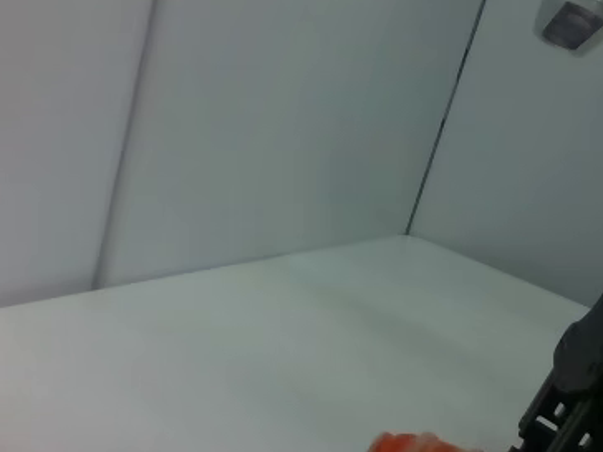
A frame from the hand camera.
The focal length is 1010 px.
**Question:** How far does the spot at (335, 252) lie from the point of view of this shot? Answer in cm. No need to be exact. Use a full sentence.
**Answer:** The camera sees the spot at (335, 252) at a depth of 78 cm.

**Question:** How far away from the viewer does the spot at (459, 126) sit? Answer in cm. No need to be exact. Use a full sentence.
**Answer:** The spot at (459, 126) appears at a camera distance of 88 cm.

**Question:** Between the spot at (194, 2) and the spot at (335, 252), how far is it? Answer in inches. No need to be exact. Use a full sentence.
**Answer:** The spot at (194, 2) lies at a distance from the spot at (335, 252) of about 11 in.

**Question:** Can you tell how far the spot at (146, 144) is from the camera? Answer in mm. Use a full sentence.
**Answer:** Relative to the camera, the spot at (146, 144) sits at a depth of 568 mm.

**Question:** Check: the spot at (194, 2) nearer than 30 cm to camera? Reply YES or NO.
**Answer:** NO

